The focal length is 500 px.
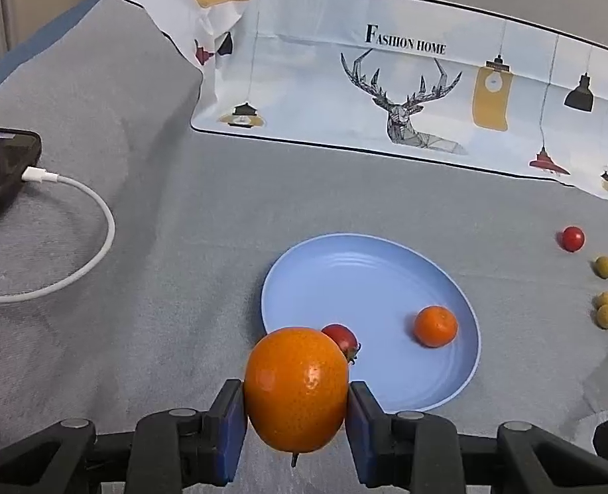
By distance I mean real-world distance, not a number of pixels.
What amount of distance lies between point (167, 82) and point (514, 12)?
0.54 meters

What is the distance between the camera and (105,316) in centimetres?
34.1

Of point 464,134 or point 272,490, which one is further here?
point 464,134

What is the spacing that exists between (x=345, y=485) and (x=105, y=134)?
12.57 inches

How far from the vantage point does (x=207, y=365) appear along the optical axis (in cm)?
37.2

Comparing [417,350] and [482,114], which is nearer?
[417,350]

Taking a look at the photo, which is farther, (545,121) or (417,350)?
(545,121)

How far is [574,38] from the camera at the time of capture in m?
0.67

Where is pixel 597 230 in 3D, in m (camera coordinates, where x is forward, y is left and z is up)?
(0.607, -0.412, 0.028)

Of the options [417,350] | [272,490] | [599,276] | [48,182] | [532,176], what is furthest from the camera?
[532,176]

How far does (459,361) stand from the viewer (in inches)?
15.90

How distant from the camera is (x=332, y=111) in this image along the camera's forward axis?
70.3 centimetres

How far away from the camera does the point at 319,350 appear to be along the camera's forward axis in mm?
139

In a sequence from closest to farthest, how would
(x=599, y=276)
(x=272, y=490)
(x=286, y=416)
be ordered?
(x=286, y=416), (x=272, y=490), (x=599, y=276)

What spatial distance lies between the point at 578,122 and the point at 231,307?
0.67 m

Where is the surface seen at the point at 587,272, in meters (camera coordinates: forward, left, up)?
(0.540, -0.352, -0.028)

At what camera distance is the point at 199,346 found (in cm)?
38.4

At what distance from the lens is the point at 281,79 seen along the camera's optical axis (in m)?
0.72

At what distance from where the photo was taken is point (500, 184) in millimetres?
642

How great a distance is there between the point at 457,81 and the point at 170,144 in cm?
46.5

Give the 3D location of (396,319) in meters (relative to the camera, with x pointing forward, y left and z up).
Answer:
(0.435, -0.083, -0.065)

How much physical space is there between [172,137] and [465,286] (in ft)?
1.12

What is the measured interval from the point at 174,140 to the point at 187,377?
26.7 centimetres
